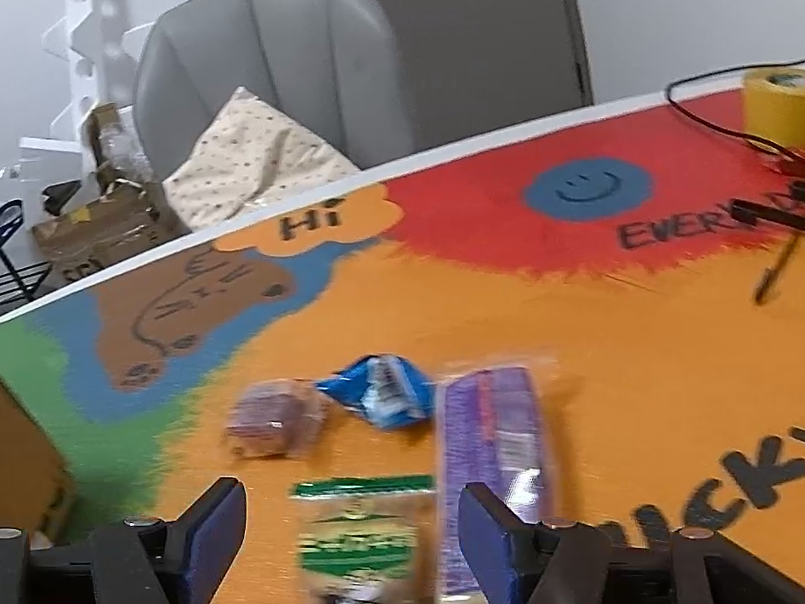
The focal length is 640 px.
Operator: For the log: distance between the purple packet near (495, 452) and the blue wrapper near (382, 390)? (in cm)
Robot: 7.3 cm
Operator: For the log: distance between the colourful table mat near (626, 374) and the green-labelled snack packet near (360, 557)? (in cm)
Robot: 15.9 cm
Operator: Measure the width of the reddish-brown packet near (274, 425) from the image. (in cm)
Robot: 5.2 cm
